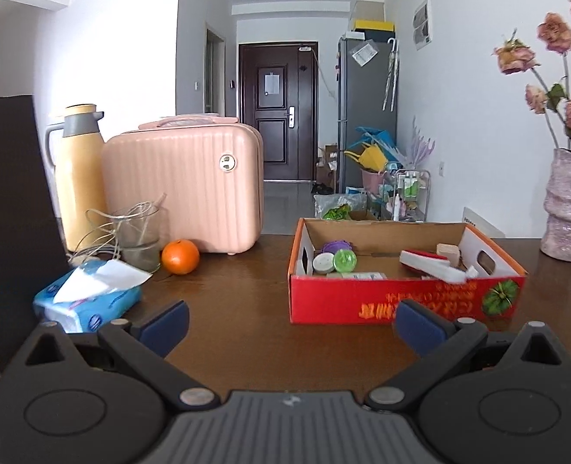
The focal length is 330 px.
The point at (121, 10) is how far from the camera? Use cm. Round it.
It's 223 centimeters away.
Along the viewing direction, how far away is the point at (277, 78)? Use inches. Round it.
Somewhere near 175 inches.
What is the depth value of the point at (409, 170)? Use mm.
Its depth is about 2019 millimeters.
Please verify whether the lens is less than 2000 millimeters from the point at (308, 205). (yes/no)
no
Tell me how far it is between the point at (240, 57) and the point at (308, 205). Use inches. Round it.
approx 101 inches
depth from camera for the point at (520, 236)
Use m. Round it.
It's 1.01 meters away.
